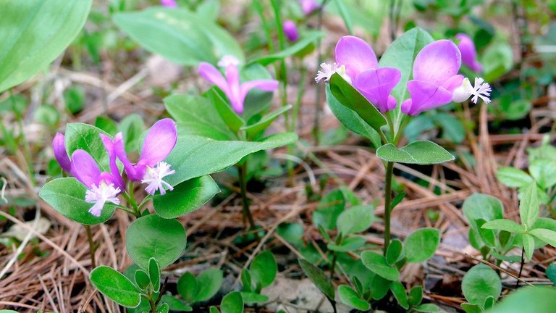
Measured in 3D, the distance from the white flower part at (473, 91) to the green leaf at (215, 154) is 6.2 cm.
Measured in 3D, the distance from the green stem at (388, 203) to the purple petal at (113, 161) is 7.1 cm.
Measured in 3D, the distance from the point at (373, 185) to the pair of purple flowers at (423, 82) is 10.1 cm.
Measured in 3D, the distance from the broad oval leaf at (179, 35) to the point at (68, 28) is 6.2 cm.
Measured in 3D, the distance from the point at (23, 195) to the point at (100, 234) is 3.5 cm.
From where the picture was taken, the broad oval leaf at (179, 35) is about 26.6 cm away.
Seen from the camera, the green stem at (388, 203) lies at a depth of 18.3 cm.
